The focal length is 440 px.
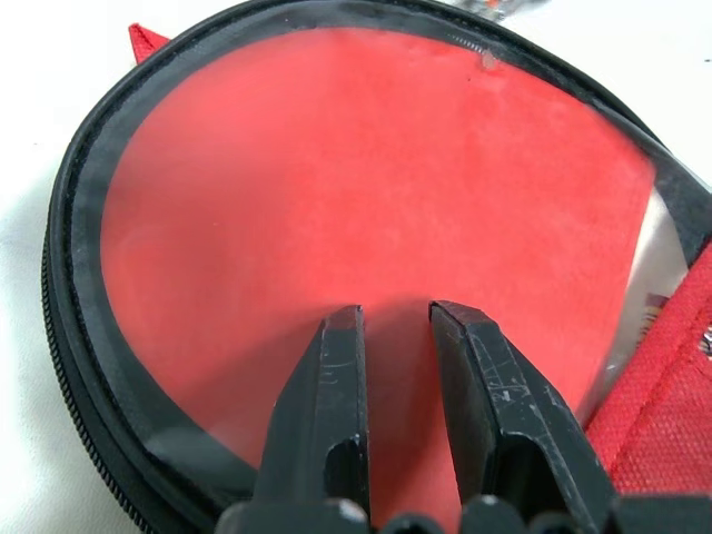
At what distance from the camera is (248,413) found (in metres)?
0.09

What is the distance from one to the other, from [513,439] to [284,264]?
64 millimetres

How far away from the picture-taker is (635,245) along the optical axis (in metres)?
0.12

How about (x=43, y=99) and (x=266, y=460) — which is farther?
(x=43, y=99)

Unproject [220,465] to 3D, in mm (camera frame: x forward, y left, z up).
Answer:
(79, 24, -36)

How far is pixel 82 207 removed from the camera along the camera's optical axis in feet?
0.32

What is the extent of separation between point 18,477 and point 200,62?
0.369 ft

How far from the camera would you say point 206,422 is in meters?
0.08

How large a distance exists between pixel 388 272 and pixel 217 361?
45 millimetres

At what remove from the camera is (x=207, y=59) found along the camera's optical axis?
125mm

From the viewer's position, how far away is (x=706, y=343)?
0.10 meters

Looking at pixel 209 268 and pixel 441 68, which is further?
pixel 441 68

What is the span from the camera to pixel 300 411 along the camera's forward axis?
6.2 centimetres

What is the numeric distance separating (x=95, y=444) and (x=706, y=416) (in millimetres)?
126

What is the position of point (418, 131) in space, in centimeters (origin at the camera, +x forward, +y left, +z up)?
(13.1, -1.9, 4.1)

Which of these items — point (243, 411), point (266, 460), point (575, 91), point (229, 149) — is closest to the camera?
point (266, 460)

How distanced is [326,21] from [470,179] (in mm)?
73

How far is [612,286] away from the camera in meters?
0.12

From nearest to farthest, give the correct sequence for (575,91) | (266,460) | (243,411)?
(266,460), (243,411), (575,91)

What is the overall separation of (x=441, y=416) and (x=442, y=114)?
9.1cm

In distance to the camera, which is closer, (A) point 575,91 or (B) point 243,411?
(B) point 243,411

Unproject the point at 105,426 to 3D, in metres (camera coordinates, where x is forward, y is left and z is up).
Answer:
(0.076, 0.044, -0.028)

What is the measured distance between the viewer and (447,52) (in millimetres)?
148
